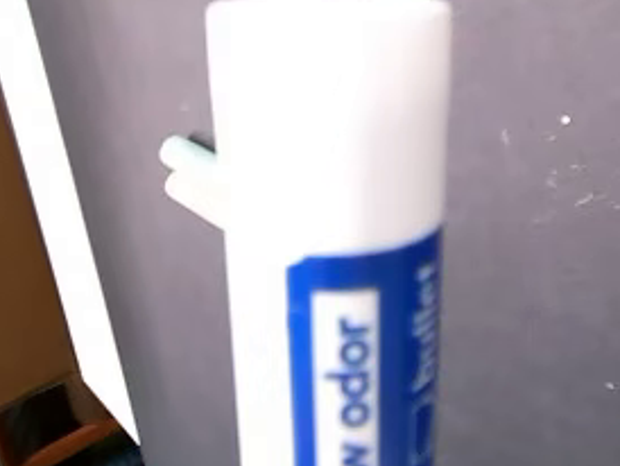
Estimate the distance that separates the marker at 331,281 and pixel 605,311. 0.078 m
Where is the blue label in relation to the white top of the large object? The blue label is just below the white top.
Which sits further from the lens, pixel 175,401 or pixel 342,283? pixel 175,401
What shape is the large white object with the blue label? A cylinder
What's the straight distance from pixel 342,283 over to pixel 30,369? 0.558 m
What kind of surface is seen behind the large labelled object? A flat grey surface with white specks
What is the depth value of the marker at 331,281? 0.067 m
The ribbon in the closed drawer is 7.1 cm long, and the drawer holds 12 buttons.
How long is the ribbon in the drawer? The ribbon is 7.1 cm long.
